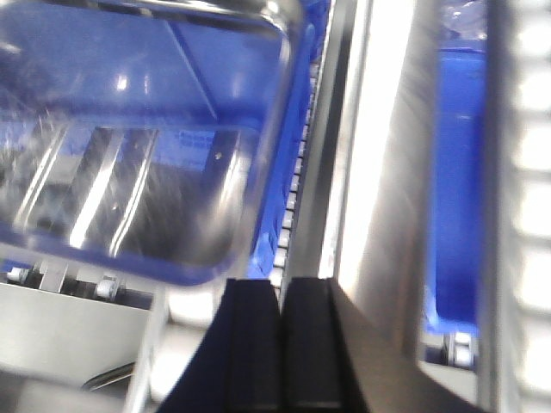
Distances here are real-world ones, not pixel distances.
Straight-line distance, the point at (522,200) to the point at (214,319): 18.6 cm.
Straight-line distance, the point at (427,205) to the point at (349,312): 13.2 cm.
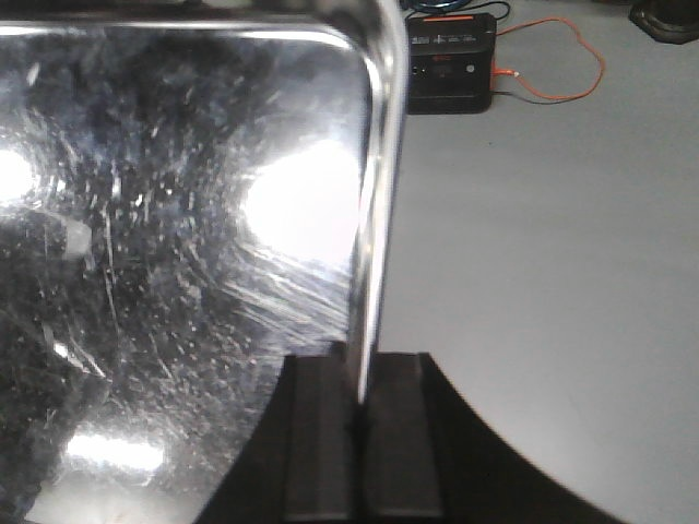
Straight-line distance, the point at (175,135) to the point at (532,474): 14.4 cm.
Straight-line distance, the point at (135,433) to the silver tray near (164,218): 6.8 cm.
